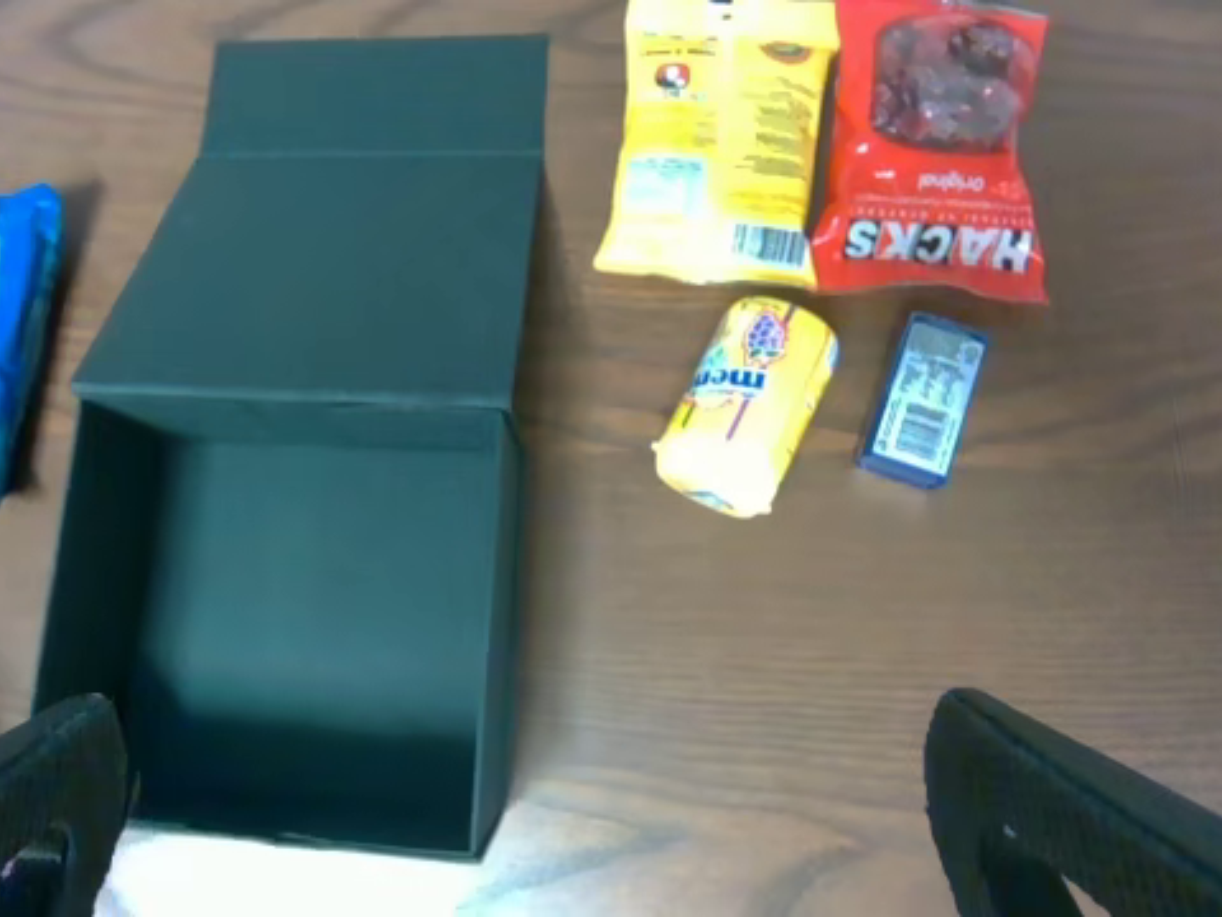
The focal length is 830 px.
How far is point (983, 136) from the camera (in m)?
0.40
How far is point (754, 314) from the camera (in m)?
0.37
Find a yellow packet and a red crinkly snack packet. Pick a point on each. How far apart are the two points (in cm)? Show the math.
Yellow packet: pixel (726, 59), depth ≈ 42.9 cm
Red crinkly snack packet: pixel (930, 212), depth ≈ 40.2 cm
Difference across the image ≈ 12.8 cm
Depth difference = 42.9 - 40.2 = 2.7 cm
Straight-line distance = sqrt(difference across the image^2 + depth difference^2) = sqrt(12.8^2 + 2.7^2) = 13.1 cm
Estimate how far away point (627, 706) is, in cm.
39.8
